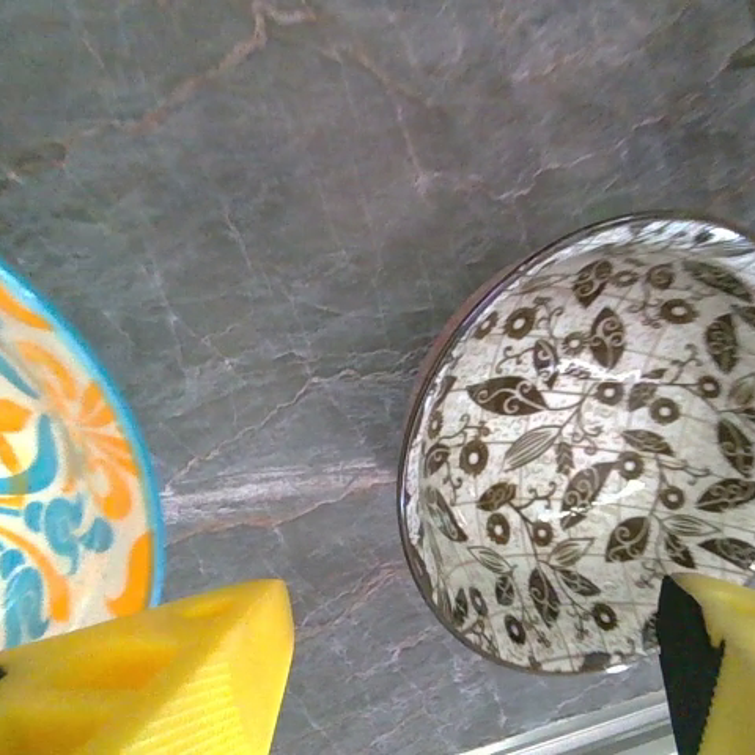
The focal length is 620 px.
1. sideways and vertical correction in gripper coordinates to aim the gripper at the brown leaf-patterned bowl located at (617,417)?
It's 1.8 inches right and 0.9 inches down.
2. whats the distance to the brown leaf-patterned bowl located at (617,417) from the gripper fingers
4.5 inches away.
